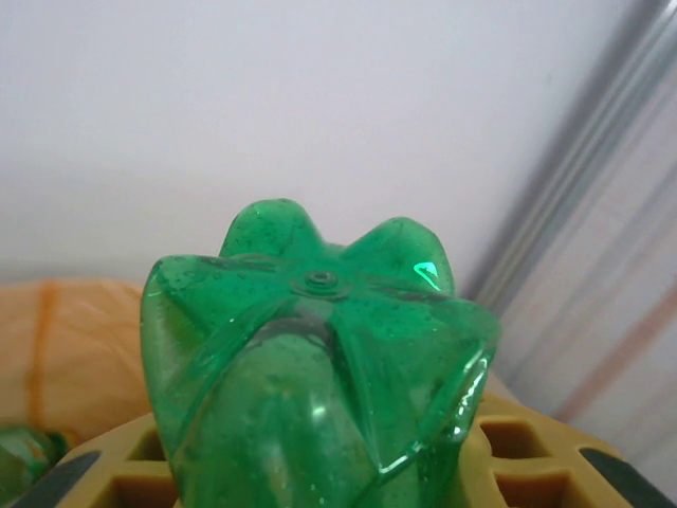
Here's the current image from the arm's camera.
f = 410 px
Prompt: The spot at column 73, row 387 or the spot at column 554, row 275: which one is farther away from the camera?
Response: spot at column 554, row 275

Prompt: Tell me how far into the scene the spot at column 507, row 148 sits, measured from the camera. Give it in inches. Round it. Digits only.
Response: 30

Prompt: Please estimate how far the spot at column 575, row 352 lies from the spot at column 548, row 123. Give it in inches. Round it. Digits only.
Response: 17

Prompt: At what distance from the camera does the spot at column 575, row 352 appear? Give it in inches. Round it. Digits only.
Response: 30

